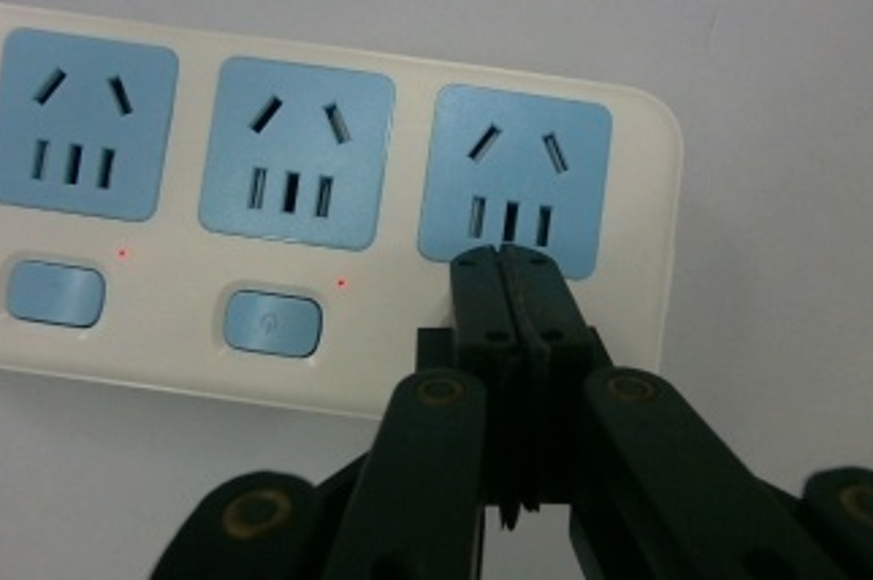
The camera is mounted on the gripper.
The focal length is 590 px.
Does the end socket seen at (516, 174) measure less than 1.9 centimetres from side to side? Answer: No
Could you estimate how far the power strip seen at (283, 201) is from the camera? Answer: Around 11.2 centimetres.
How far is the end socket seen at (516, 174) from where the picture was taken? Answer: 11.2 centimetres from the camera.
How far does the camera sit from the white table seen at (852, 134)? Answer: It's roughly 14.4 centimetres from the lens.
